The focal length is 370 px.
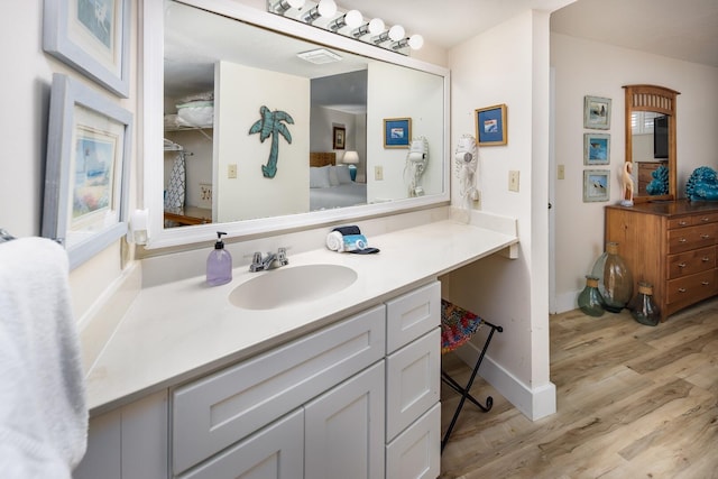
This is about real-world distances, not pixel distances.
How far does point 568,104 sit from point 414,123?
145 cm

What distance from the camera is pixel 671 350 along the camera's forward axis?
7.81 ft

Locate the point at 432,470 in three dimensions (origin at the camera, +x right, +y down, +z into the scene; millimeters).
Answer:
(275, 866, 1369)

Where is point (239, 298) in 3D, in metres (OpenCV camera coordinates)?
(-0.39, 0.20, 1.20)

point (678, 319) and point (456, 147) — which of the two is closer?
point (456, 147)

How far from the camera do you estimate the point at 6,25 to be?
497 millimetres

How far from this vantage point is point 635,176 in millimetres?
3100

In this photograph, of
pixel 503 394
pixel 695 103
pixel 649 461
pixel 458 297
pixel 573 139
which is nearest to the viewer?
pixel 649 461

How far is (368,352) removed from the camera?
1055 mm

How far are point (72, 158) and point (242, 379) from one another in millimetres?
527

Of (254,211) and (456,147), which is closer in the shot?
(254,211)

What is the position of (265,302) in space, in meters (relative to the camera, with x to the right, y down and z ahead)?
(-0.34, 0.23, 1.33)

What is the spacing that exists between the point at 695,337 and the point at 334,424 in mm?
2896

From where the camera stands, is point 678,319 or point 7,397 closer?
point 7,397

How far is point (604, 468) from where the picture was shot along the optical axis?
4.81ft

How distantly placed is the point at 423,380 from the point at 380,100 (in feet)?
4.49

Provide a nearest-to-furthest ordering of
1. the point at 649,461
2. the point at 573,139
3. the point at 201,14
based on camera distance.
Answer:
the point at 201,14 → the point at 649,461 → the point at 573,139

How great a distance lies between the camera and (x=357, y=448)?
3.42ft

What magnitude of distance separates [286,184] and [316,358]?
839mm

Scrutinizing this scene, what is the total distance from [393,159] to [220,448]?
1.60m

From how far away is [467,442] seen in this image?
163 centimetres

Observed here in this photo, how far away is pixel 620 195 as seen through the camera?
307 cm

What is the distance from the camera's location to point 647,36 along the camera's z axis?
2.67m
